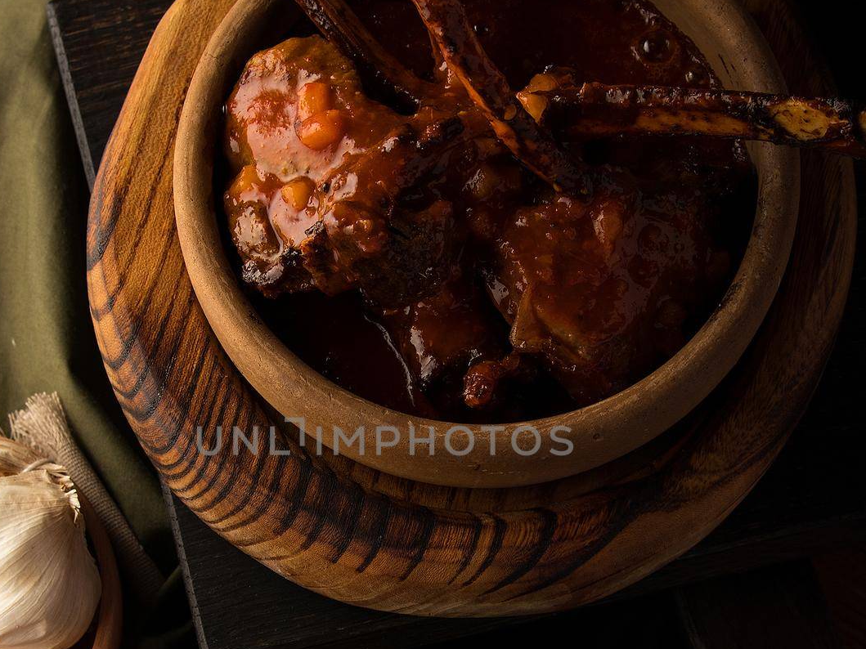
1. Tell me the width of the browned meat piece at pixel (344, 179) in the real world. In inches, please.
Somewhere near 2.2 in.
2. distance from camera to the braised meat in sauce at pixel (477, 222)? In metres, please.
Roughly 0.377 m from the viewpoint.
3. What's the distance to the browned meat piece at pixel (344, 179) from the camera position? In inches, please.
The depth is 14.4 in.
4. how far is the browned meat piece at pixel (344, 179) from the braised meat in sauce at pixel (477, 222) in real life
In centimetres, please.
About 3.0 cm.
